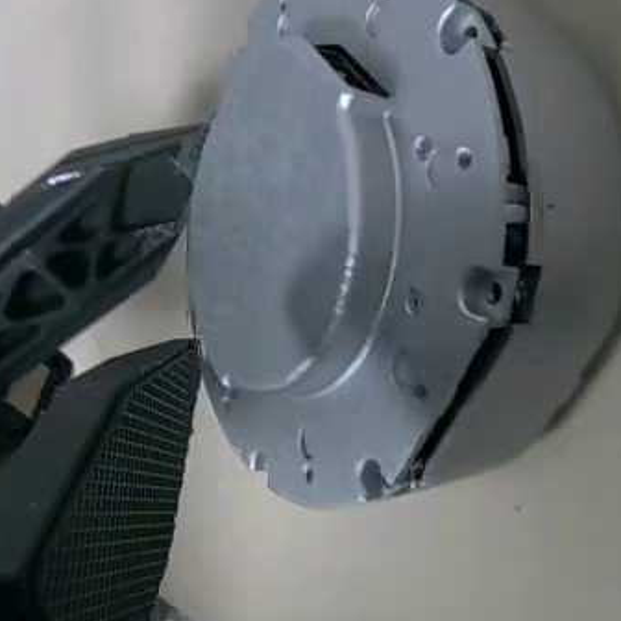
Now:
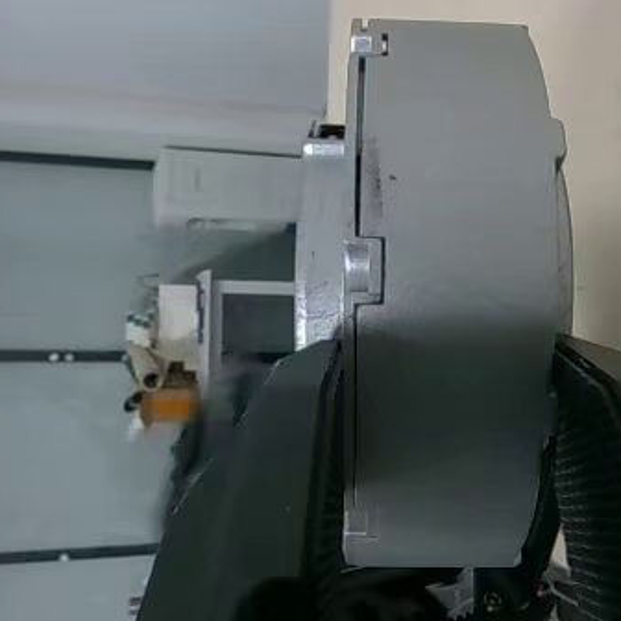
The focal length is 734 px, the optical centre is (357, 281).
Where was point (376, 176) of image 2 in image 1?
moved
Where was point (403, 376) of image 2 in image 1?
moved
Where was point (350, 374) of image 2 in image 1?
on the gripper
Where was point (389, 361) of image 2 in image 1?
moved
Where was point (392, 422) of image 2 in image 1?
moved
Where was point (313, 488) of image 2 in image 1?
on the gripper
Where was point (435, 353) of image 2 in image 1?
moved
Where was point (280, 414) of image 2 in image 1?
on the gripper
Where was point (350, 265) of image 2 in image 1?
moved
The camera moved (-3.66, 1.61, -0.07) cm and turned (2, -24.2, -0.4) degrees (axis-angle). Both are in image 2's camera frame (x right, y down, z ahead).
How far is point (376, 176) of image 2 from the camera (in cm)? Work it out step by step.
Same point in image 1: it moved, so can't triangulate
Depth by eye ~ 9.5 cm
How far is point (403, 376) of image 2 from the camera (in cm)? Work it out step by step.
Same point in image 1: it moved, so can't triangulate
Depth by eye ~ 9.2 cm
